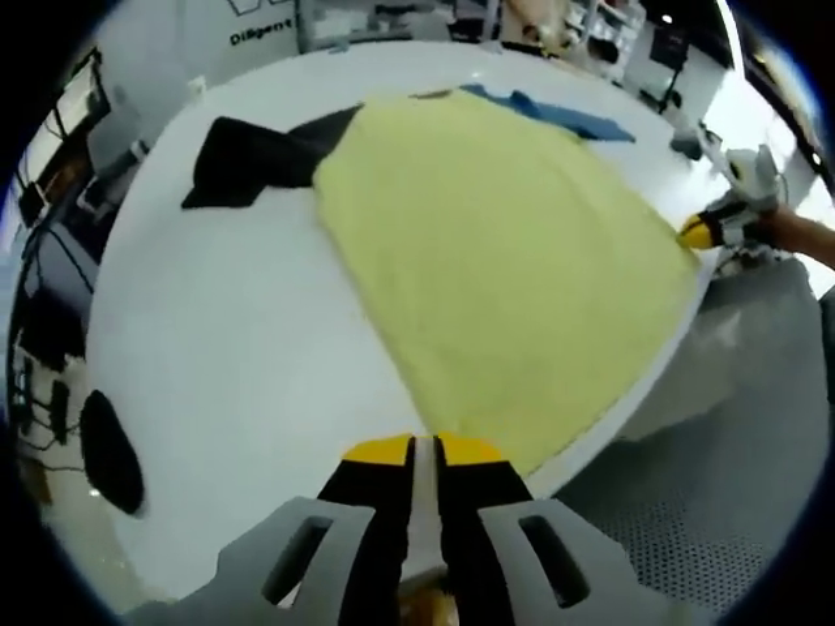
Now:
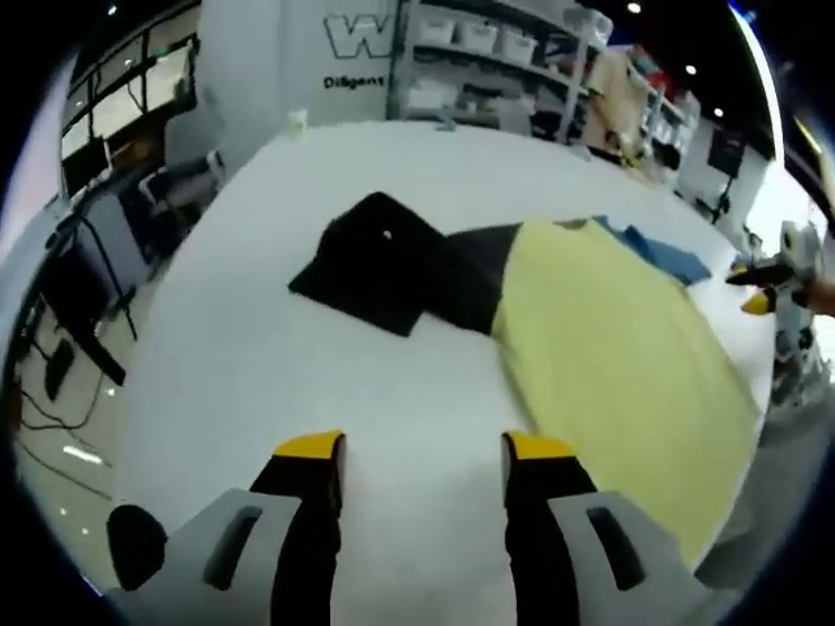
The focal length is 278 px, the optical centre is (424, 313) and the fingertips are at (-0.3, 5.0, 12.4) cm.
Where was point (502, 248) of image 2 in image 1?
[341, 126]
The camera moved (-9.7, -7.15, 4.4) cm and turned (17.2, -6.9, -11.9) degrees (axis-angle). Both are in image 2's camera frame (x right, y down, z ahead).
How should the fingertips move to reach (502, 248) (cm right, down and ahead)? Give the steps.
Match in image 1: (341, 126)
Lens distortion: too large to triangulate
Depth: about 25.9 cm
Right of the camera: about 7.7 cm
Down from the camera: about -6.4 cm
From the fingertips = (right, down, depth) - fingertips = (7.7, -6.4, 25.9) - (-0.3, 5.0, 12.4) = (8.0, -11.4, 13.5) cm
Between the fingers? no
